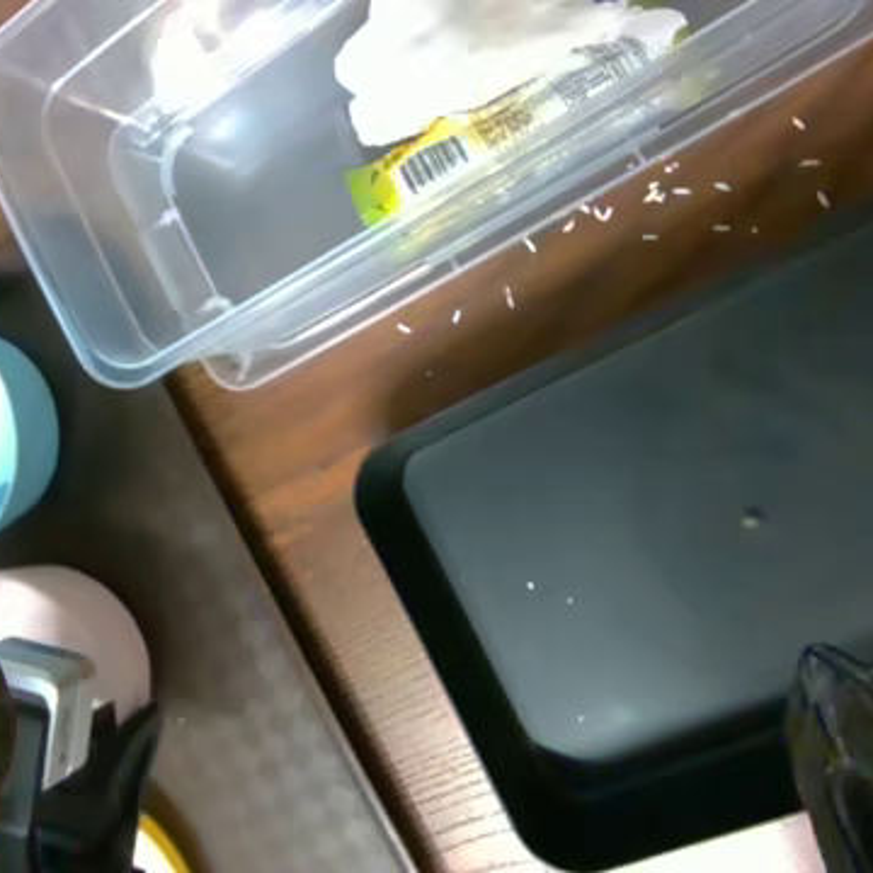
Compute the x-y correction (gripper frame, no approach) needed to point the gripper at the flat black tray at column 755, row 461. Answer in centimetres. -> Right: 14.5 cm / down: 6.7 cm.
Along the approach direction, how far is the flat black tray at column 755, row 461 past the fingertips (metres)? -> 0.206 m.
